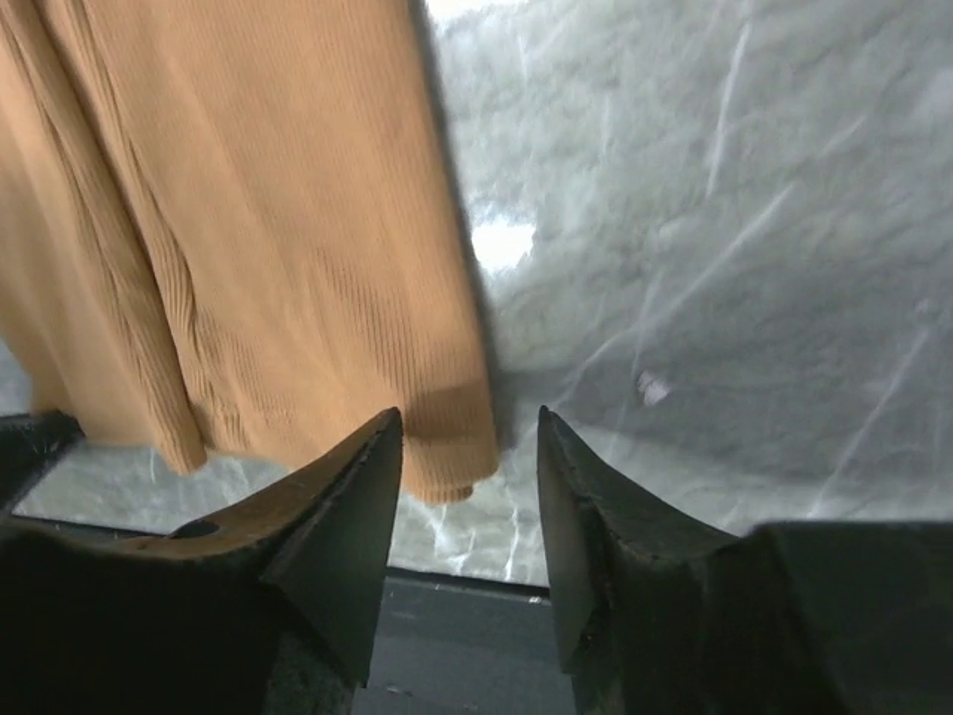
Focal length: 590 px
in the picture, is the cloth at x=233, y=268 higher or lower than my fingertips Higher.
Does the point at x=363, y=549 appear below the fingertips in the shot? Yes.
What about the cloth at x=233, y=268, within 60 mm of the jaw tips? No.
